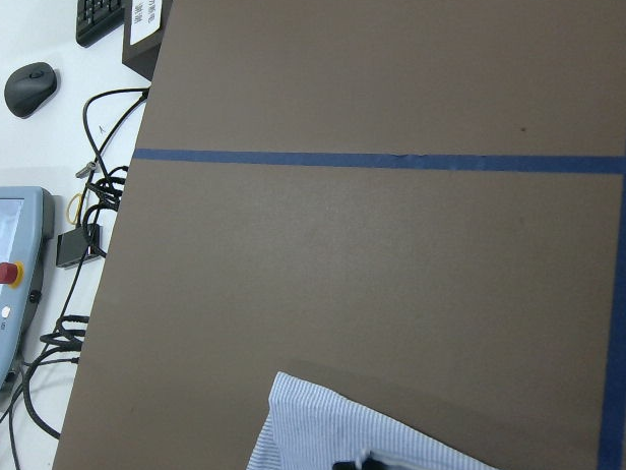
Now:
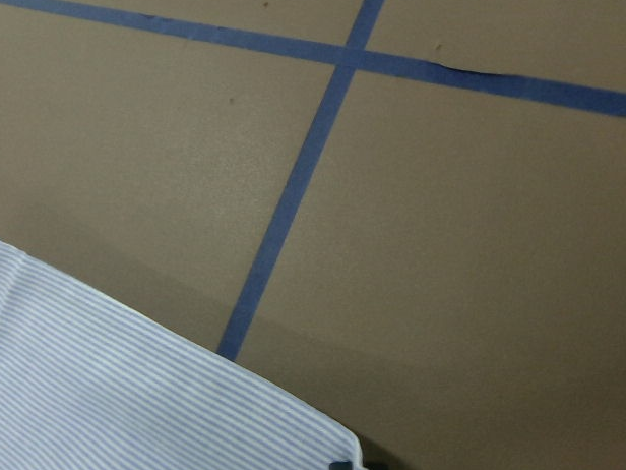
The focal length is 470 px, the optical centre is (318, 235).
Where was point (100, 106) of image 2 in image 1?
[380, 241]
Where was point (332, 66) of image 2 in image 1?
[620, 175]
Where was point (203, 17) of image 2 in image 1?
[460, 149]
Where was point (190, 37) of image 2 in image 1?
[453, 168]
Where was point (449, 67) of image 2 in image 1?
out of view
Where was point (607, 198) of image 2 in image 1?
out of view
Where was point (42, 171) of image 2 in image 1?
[341, 306]
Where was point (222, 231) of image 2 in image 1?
[559, 339]
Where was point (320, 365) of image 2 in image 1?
out of view
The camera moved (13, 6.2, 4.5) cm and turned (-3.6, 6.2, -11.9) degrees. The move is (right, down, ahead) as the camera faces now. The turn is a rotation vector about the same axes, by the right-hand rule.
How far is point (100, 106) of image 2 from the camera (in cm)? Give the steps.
Match in image 1: (380, 241)
Lens distortion: small
Without the rotation = (380, 241) rotated by (3.6, -6.2, 11.9) degrees = (330, 219)
Shift in x = 330 - 100 = 230 px
Pixels from centre = 330 - 318 = 12 px
Depth = (focal length * move right - pixels from centre * move ahead) / shift = (470 * 13 - 12 * 4.5) / 230 = (6110 - 54) / 230 = 6056 / 230 = 26.3 cm
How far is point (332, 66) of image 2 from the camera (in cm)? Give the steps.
Match in image 1: (620, 175)
Lens distortion: small
Without the rotation = (620, 175) rotated by (3.6, -6.2, 11.9) degrees = (563, 205)
Shift in x = 563 - 332 = 231 px
Pixels from centre = 563 - 318 = 245 px
Depth = (focal length * move right - pixels from centre * move ahead) / shift = (470 * 13 - 245 * 4.5) / 231 = (6110 - 1102.5) / 231 = 5007.5 / 231 = 21.7 cm
